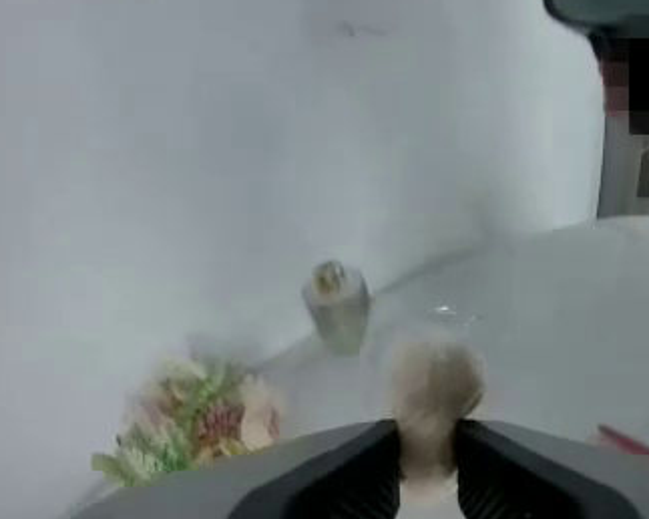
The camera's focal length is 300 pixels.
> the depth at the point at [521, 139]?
18.6 inches
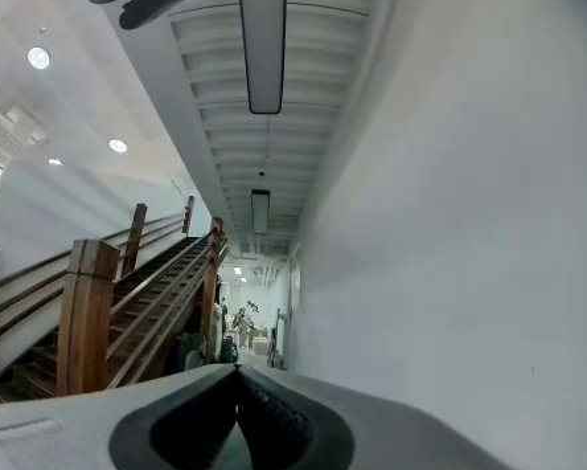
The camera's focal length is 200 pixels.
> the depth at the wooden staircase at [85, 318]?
18.3 inches
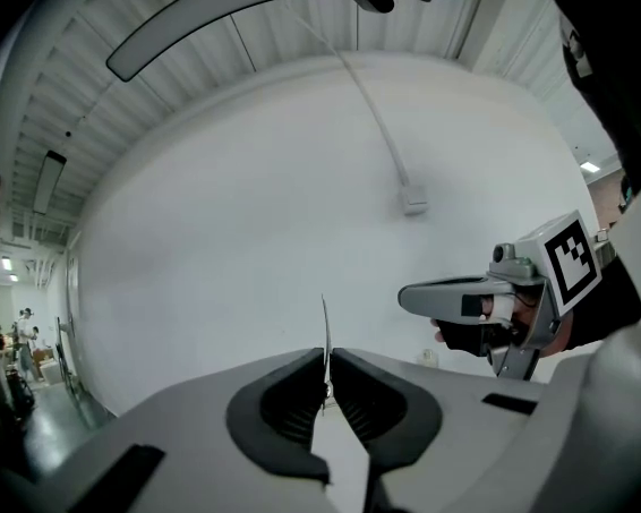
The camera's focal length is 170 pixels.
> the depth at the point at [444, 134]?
22.3 inches
